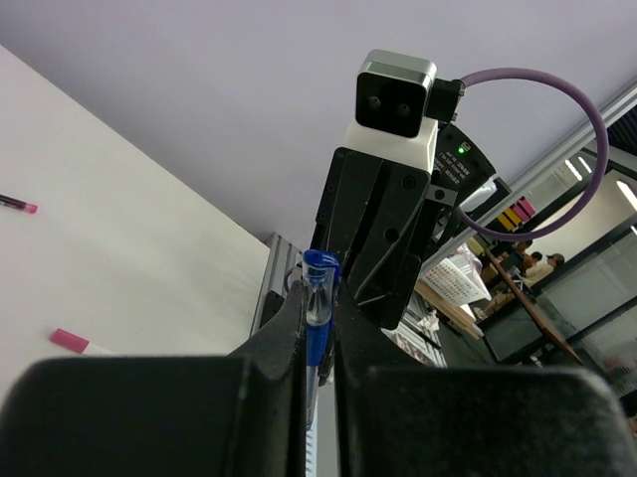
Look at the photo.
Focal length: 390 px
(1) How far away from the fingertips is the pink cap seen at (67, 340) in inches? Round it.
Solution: ~13 inches
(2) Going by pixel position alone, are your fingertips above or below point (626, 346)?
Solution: above
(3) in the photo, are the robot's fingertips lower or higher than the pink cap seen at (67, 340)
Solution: higher
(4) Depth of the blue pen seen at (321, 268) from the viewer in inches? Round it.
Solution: ~5 inches
